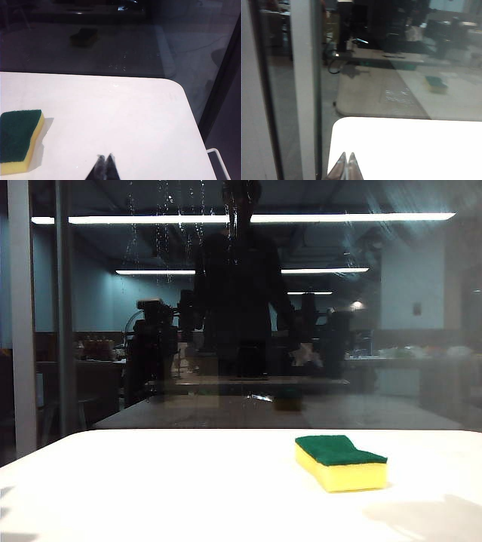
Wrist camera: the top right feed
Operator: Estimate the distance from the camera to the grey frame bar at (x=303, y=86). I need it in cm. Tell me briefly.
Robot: Roughly 36.8 centimeters.
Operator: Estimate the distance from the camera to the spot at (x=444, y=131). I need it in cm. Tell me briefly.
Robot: Roughly 46.7 centimeters.
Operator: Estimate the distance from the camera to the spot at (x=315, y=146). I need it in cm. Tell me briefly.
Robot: Roughly 45.6 centimeters.
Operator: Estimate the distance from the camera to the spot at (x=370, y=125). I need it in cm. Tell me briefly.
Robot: Roughly 45.6 centimeters.
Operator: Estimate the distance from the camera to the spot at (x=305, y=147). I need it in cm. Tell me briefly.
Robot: Roughly 44.7 centimeters.
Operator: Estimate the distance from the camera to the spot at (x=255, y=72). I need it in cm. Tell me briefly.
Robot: Roughly 36.9 centimeters.
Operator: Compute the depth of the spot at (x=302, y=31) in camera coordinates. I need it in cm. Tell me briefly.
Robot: Somewhere near 31.6 centimeters.
